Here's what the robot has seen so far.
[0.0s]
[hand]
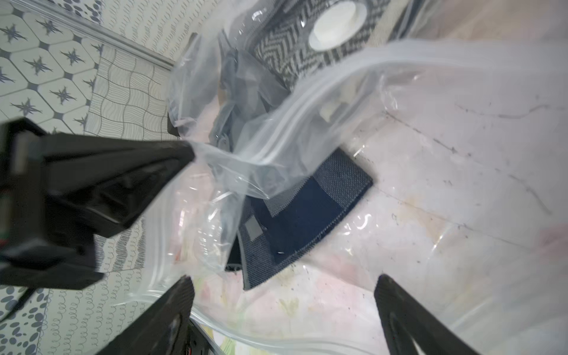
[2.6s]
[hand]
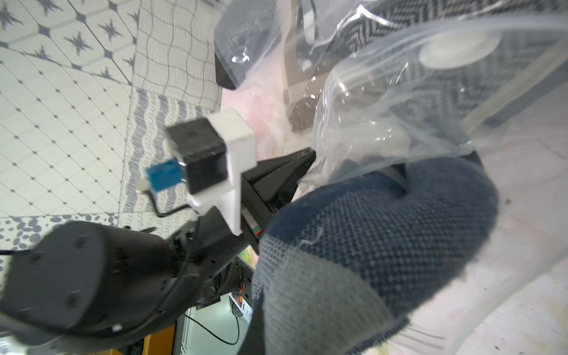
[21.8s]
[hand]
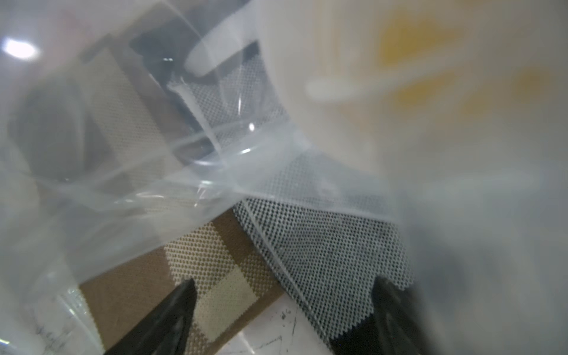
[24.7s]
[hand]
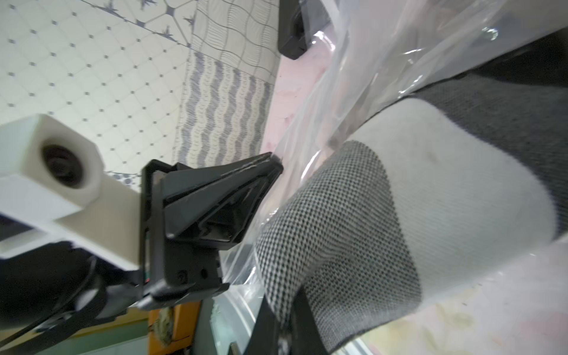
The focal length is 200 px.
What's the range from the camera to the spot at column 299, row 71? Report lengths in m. That's 0.538 m.
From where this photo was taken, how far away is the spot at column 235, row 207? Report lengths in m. The spot at column 235, row 207 sits about 0.150 m away.
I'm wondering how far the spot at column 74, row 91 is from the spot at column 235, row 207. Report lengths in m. About 0.561 m.
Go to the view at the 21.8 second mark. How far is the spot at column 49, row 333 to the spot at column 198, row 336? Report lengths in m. It comes to 0.100 m.
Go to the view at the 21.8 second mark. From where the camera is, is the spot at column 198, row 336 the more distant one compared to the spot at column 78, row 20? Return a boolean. false
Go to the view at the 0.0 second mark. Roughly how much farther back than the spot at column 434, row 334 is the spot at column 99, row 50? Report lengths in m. Just about 0.570 m.
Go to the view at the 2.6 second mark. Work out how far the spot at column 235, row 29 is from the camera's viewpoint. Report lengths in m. Depth: 0.506 m.
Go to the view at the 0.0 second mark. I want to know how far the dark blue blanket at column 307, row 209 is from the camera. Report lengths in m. That's 0.238 m.
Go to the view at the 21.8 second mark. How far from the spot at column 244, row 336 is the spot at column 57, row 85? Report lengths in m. They're about 0.243 m apart.
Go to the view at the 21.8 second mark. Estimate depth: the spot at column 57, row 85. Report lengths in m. It's 0.172 m away.
